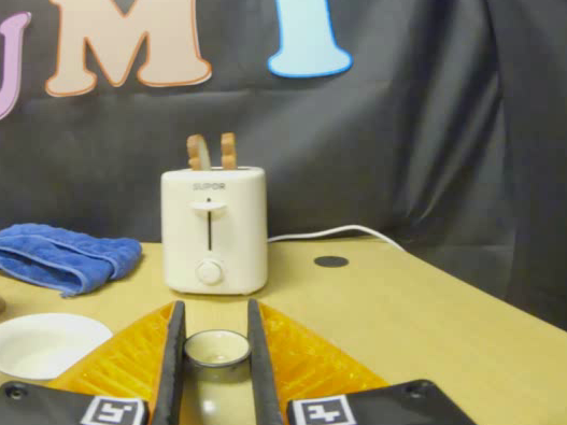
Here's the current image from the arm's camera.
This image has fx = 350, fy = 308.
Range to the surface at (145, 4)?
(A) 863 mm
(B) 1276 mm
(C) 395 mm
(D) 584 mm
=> D
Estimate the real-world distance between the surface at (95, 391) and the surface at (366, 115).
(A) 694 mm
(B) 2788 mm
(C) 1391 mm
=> A
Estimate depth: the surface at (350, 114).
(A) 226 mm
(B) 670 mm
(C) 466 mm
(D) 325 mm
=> B
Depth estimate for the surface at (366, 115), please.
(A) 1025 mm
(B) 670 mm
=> B
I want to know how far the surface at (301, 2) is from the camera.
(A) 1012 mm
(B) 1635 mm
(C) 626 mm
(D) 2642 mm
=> C
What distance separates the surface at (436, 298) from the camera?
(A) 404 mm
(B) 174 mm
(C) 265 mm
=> A
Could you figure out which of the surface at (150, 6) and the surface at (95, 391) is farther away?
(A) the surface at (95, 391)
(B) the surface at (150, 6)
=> B
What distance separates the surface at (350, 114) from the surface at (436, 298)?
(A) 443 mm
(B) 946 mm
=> A
